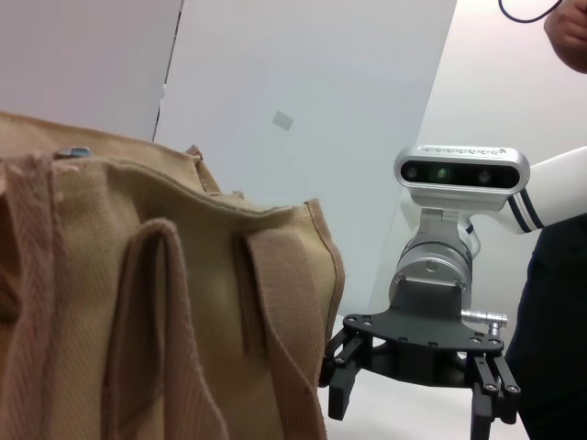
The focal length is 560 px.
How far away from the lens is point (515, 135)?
156.8 centimetres

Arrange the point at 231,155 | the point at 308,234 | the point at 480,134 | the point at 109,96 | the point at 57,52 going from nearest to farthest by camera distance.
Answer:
the point at 308,234
the point at 57,52
the point at 109,96
the point at 231,155
the point at 480,134

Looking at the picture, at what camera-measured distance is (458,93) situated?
1.604 meters

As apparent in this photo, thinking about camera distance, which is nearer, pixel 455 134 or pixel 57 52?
pixel 57 52

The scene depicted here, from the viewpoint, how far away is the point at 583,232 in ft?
2.791

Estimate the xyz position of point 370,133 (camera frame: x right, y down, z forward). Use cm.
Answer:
(11.8, -12.7, 79.5)

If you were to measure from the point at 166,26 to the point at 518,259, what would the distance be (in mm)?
1247

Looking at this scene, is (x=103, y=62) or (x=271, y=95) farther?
(x=271, y=95)

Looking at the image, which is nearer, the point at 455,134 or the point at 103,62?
the point at 103,62

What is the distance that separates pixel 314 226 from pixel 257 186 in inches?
23.41

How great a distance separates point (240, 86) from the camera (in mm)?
842

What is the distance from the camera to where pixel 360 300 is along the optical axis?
827 mm

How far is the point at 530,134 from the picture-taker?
61.54 inches

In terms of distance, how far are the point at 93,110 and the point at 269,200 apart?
0.911 ft

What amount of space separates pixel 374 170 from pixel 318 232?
55.9 centimetres

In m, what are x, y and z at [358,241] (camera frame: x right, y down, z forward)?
(0.104, 0.028, 0.817)

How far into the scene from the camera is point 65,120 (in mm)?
660

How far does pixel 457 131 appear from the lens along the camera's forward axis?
5.265 ft

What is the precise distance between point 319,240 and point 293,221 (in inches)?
0.68

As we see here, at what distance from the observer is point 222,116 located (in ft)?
2.805

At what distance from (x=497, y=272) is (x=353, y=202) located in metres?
1.023

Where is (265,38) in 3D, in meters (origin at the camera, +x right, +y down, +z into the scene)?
(-0.032, -0.271, 0.823)

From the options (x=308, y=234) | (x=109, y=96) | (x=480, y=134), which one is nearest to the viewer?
(x=308, y=234)
